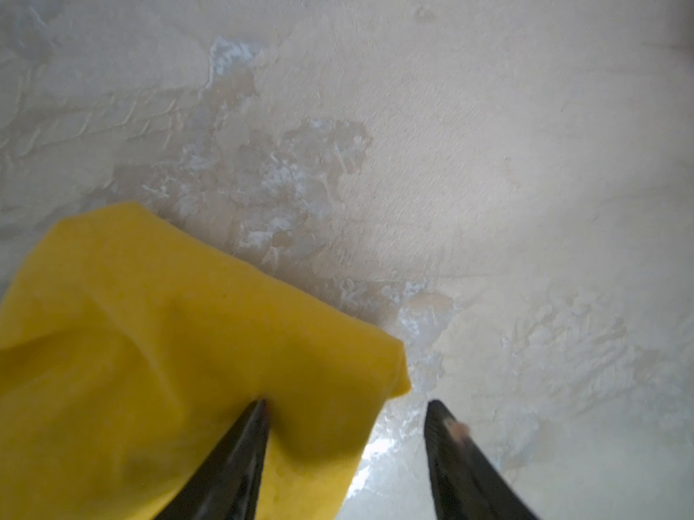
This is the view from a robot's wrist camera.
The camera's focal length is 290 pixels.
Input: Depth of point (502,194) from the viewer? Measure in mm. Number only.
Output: 144
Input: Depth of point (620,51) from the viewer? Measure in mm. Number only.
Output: 149
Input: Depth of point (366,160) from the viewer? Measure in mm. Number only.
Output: 132
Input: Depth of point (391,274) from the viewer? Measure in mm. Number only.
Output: 137
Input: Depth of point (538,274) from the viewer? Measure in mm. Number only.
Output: 150
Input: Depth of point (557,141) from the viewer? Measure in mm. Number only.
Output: 146
